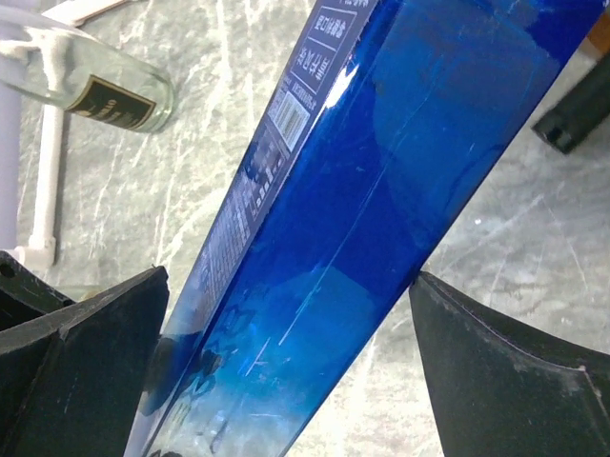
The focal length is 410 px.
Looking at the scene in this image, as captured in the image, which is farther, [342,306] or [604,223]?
[604,223]

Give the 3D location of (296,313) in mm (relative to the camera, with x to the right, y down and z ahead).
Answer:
(-3, 27, 133)

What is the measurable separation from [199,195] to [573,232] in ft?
1.167

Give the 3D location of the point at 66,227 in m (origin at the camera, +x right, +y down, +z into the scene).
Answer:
(-0.351, -0.002, 0.602)

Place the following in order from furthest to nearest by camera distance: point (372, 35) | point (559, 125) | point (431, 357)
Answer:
point (559, 125), point (431, 357), point (372, 35)

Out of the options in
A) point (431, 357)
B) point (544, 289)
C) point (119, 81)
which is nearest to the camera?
point (431, 357)

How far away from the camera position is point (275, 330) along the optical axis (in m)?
0.135

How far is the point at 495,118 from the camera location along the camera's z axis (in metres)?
0.114

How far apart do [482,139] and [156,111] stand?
1.437 ft

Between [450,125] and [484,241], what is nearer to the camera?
[450,125]

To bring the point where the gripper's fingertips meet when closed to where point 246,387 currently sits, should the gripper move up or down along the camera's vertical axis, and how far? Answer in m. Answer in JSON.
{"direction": "down", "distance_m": 0.037}

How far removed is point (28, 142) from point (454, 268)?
71.1 centimetres

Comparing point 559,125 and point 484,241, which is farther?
point 484,241

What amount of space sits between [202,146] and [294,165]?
38.0 cm

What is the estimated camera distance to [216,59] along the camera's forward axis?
0.466m

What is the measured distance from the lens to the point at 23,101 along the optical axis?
70.5cm

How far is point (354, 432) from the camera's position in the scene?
0.349 meters

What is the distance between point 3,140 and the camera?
0.702 meters

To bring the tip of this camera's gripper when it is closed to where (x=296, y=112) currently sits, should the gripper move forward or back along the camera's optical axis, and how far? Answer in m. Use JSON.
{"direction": "back", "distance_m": 0.023}

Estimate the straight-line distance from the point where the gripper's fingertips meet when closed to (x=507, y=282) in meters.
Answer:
0.213

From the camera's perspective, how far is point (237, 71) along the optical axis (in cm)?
44.8

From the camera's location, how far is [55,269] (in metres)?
0.611

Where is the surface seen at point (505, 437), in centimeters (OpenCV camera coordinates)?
(3.8, 4.0, 7.9)

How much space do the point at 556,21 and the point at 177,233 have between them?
0.433 meters

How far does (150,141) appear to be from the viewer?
517 mm

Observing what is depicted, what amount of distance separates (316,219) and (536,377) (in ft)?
0.225

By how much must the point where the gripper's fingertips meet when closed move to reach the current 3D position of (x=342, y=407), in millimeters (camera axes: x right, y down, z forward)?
(39, 137, 207)
